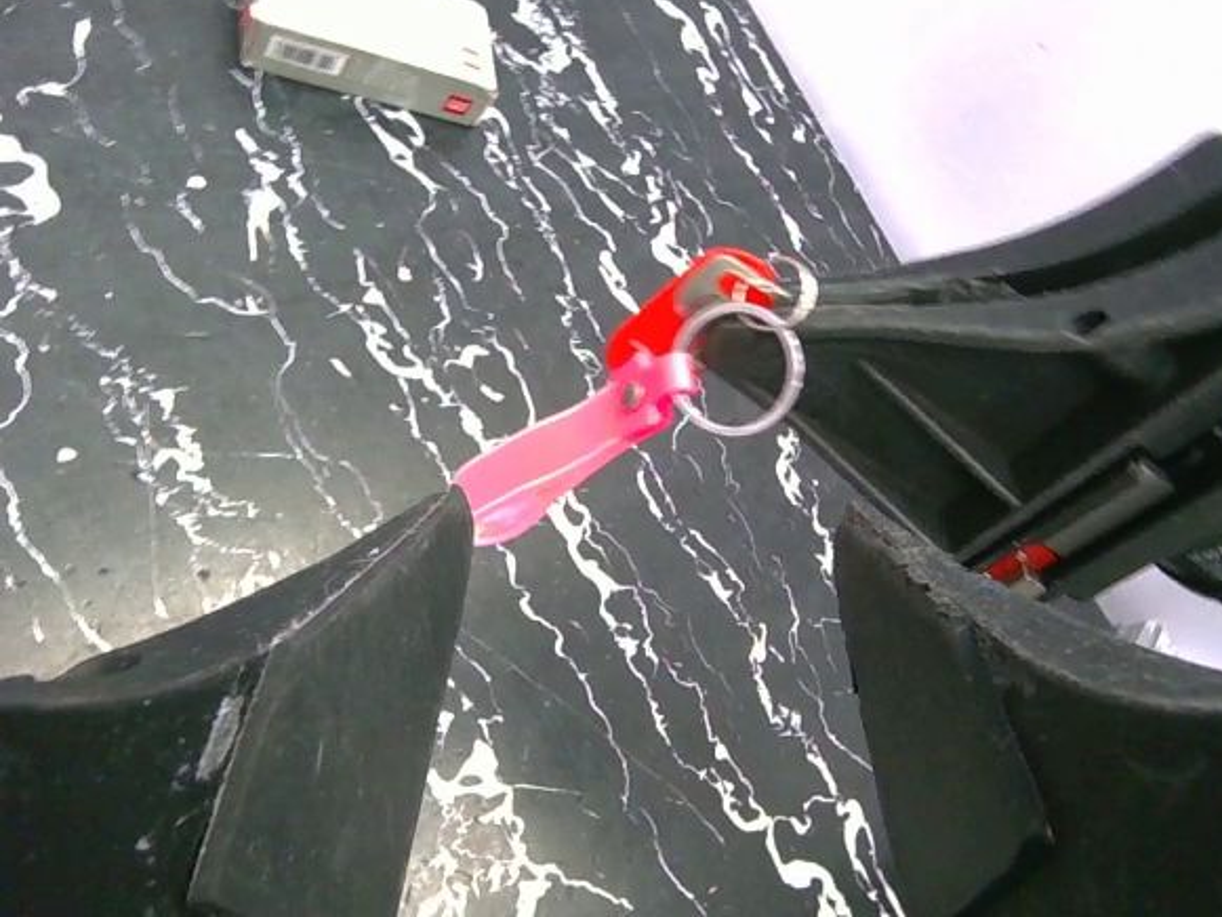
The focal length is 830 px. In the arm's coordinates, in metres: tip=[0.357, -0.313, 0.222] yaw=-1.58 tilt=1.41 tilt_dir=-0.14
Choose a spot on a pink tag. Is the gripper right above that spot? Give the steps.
Pink tag: at (535, 465)
Spot straight below the gripper: (304, 683)
Gap right in the image ~ 0.004 m
Gap up in the image ~ 0.031 m
Image right, in the arm's axes = (cos(yaw), sin(yaw)) = (cos(-1.58), sin(-1.58)) = (-0.009, -1.000)
Image up, in the arm's axes = (-sin(yaw), cos(yaw)) = (1.000, -0.009)
Move = gap right * image right + gap up * image up = 0.004 * (-0.009, -1.000) + 0.031 * (1.000, -0.009) = (0.031, -0.004) m
New position = tip + move = (0.357, -0.313) + (0.031, -0.004) = (0.388, -0.317) m
Distance to move = sqrt(0.031**2 + (-0.004)**2) = 0.031 m
Lined up (within 0.02 m)? 0.031 >= 0.02, so no
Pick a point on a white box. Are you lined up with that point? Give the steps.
White box: at (333, 22)
Spot straight below the gripper: (304, 683)
Gap right in the image ~ -0.056 m, ignoring height (the point only appears right of the landing spot because of the viewpoint)
Gap up in the image ~ 0.276 m
Image right, in the arm's axes = (cos(yaw), sin(yaw)) = (cos(-1.58), sin(-1.58)) = (-0.009, -1.000)
Image up, in the arm's axes = (-sin(yaw), cos(yaw)) = (1.000, -0.009)
Move = gap right * image right + gap up * image up = -0.056 * (-0.009, -1.000) + 0.276 * (1.000, -0.009) = (0.277, 0.054) m
New position = tip + move = (0.357, -0.313) + (0.277, 0.054) = (0.634, -0.259) m
Distance to move = sqrt(0.277**2 + 0.054**2) = 0.282 m
Lined up (within 0.02 m)? 0.282 >= 0.02, so no
